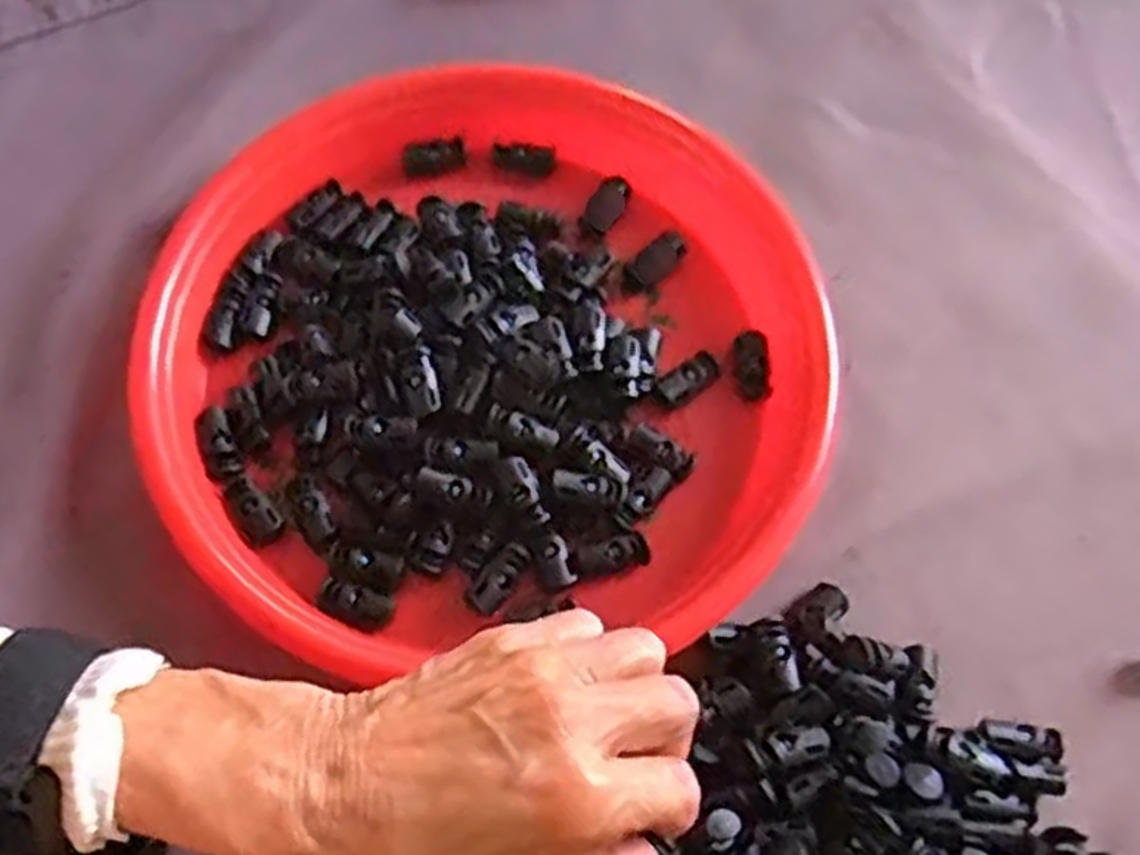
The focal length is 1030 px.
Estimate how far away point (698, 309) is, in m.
0.39
